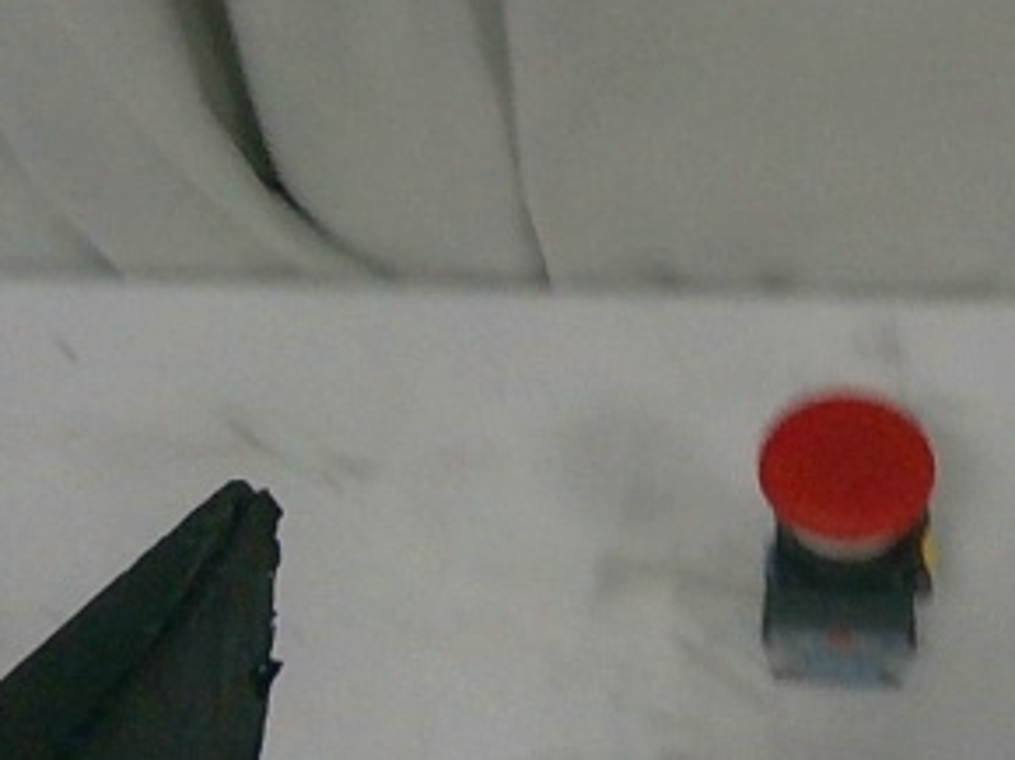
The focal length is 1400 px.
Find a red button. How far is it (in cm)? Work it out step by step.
Position in the image: (852, 471)
Endpoints: (765, 449), (928, 490)
Apparent span = sqrt((928 - 765)^2 + (490 - 449)^2) = 168 px
Physical span ≈ 3.5 cm
Depth = focal length * physical span / apparent span = 1400 * 3.5 / 168 = 29.2 cm
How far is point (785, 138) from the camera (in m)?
0.359
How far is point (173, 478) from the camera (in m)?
0.389
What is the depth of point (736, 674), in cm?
34.0
